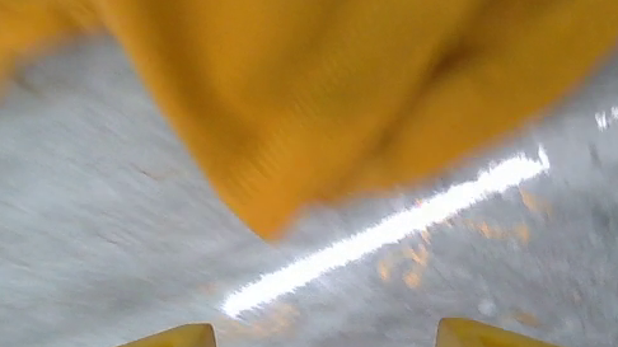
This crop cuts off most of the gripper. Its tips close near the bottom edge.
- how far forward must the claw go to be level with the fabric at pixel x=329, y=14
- 7.3 cm
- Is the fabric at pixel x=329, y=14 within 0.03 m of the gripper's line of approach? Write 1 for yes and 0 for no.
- 0
